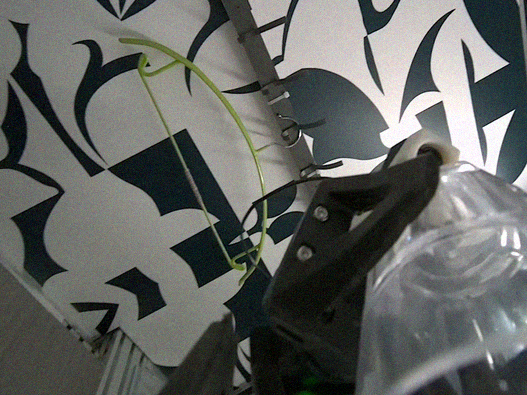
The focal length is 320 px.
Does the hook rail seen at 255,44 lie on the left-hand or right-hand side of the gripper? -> left
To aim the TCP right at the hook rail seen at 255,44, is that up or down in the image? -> up
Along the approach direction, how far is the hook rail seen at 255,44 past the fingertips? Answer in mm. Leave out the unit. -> 440
